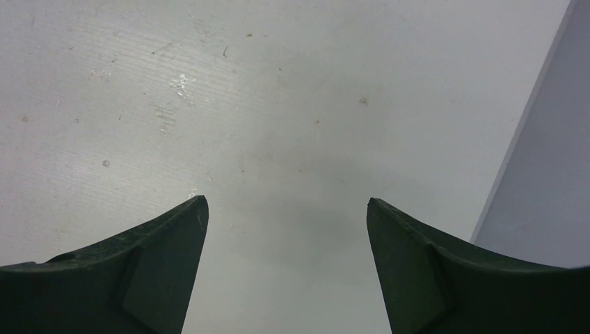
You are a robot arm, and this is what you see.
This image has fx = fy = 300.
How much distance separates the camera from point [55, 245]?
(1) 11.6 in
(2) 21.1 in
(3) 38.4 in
1

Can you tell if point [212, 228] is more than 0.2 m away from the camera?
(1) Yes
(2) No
1

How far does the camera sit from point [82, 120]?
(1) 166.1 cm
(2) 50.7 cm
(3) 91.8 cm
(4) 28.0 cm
4

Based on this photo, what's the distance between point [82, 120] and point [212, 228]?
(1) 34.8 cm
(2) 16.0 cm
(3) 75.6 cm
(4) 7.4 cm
2

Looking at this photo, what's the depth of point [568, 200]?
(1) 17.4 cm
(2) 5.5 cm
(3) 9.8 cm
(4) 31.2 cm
4

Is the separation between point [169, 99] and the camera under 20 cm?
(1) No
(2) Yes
1

